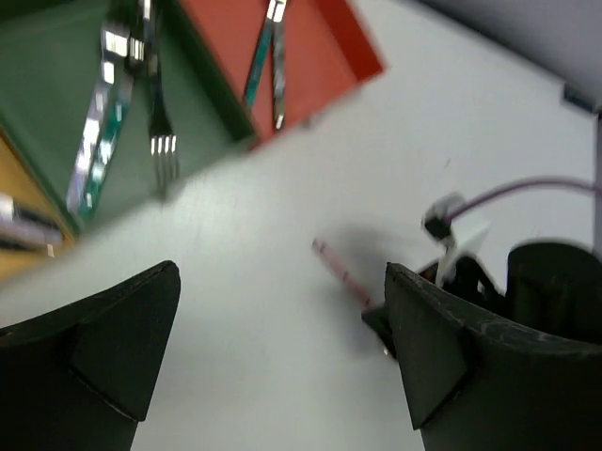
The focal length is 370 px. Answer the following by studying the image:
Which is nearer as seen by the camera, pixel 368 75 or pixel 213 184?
pixel 213 184

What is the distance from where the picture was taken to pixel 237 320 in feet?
1.308

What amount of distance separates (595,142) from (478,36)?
1.134 ft

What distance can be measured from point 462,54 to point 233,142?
39.9 centimetres

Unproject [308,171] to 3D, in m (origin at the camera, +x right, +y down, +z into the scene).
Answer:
(0.018, -0.069, 0.442)

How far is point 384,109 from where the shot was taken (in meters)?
0.492

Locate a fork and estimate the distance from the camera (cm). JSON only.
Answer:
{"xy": [162, 122], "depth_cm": 36.8}

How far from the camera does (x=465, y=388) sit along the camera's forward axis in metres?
0.079

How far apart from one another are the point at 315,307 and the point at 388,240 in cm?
13.5

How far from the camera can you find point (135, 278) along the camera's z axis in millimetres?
121

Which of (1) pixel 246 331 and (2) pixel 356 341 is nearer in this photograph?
(1) pixel 246 331

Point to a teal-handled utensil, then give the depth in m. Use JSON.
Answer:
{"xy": [104, 147], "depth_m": 0.345}

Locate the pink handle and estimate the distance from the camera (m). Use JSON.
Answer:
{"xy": [339, 268], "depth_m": 0.451}

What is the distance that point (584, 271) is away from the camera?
0.242 metres

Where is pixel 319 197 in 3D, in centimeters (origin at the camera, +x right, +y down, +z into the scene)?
(3.1, -3.8, 44.6)

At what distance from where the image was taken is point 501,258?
0.578 metres

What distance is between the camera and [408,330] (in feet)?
0.386

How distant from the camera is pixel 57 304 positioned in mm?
331

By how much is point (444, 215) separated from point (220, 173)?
229 mm
